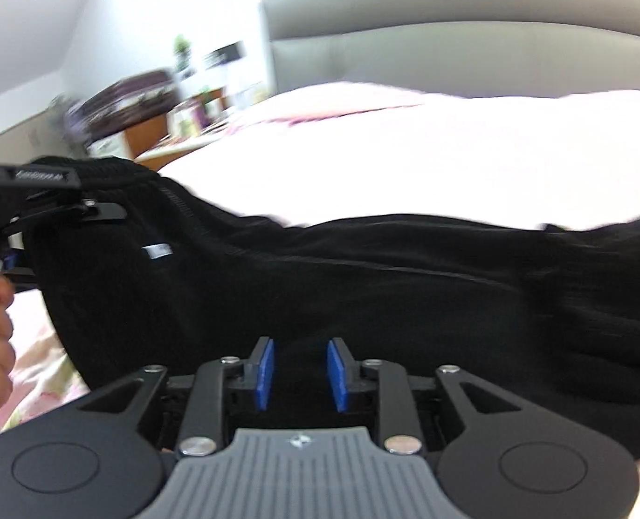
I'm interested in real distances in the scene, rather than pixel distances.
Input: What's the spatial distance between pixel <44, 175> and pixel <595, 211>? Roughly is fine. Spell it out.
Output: forty-five centimetres
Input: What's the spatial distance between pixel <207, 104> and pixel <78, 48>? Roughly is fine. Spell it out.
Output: one hundred fifty-six centimetres
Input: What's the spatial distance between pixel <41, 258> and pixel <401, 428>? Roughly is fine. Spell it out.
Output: nineteen centimetres
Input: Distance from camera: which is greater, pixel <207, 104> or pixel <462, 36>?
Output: pixel <207, 104>
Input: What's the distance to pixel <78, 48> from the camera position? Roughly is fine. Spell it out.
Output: one hundred eighty-three centimetres
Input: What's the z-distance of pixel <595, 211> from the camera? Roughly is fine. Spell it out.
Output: twenty-nine centimetres
